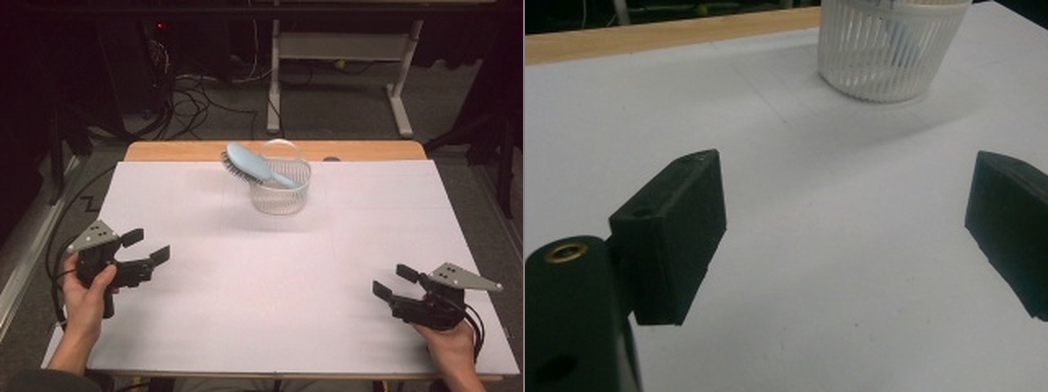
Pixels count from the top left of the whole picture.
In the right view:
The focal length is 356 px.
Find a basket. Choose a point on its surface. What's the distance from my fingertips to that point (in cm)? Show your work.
Where the fingertips would meet: pixel (845, 180), depth ≈ 10.8 cm
Basket: pixel (891, 50), depth ≈ 30.3 cm
Ahead = object depth - fingertip depth = 30.3 - 10.8 = 19.5 cm
Right of the fingertips ≈ 4.9 cm
Down from the fingertips ≈ -12.1 cm
Straight-line distance = √(ahead² + right² + down²) = √(19.5² + 4.9² + (-12.1)²) = 23.5 cm
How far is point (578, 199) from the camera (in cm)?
21.7
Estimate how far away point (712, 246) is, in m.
0.097
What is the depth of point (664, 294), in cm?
7.5
